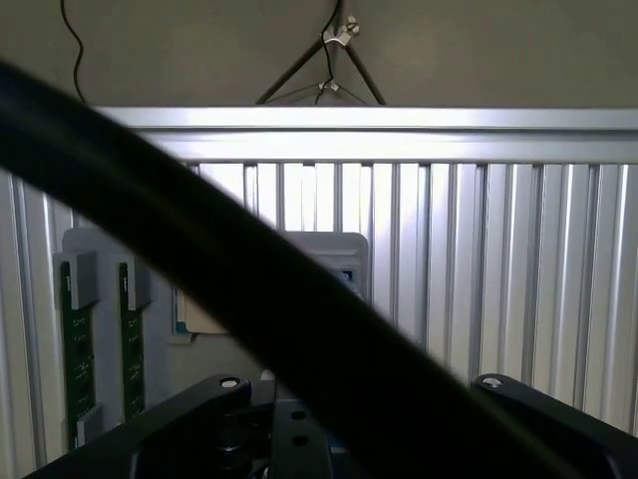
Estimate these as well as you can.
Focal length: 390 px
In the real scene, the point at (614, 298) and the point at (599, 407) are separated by 8.3 centimetres, point to point.
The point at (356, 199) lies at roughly 27.2 centimetres from the camera.
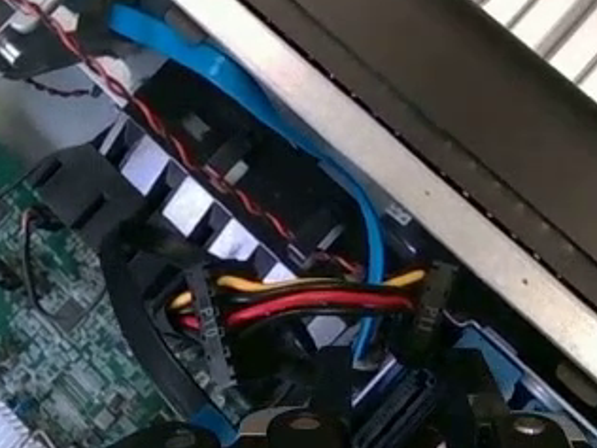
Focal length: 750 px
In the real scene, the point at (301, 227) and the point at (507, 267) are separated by 8.4 centimetres, point to point.
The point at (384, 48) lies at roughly 16.6 centimetres from the camera.
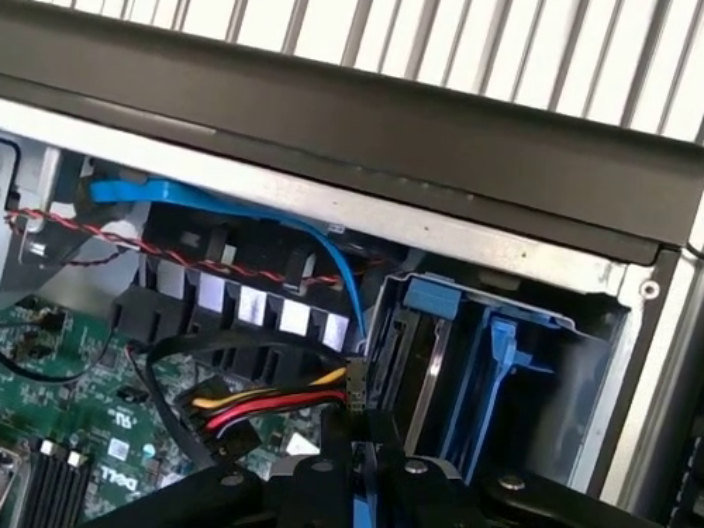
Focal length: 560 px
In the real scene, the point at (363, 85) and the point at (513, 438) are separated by 14.2 centimetres, point to point.
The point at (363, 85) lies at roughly 16.7 centimetres from the camera.
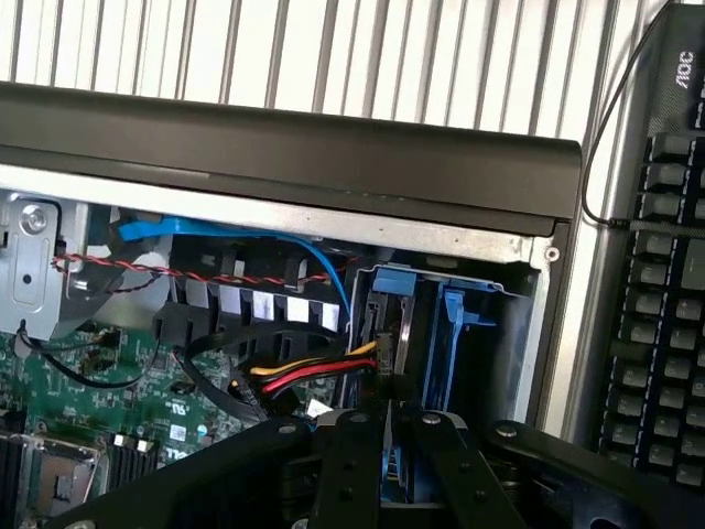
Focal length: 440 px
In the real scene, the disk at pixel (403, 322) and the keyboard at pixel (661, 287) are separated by 20.0 centimetres, point to point.
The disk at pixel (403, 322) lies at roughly 18.3 centimetres from the camera.
